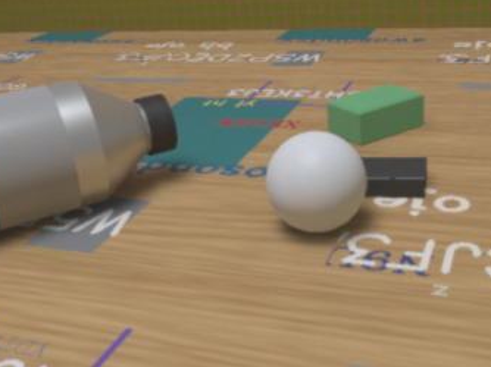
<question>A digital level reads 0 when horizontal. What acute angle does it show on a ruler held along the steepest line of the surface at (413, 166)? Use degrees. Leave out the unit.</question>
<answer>0</answer>
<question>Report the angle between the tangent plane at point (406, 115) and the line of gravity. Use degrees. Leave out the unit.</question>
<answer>0</answer>
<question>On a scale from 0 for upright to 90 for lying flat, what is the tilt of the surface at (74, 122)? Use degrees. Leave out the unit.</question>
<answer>37</answer>
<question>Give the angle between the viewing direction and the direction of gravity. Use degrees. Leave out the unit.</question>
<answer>66</answer>
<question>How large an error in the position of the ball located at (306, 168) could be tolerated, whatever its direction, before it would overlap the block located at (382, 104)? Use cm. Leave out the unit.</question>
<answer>7.2</answer>
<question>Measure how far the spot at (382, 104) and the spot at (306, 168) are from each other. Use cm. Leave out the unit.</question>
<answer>12.5</answer>
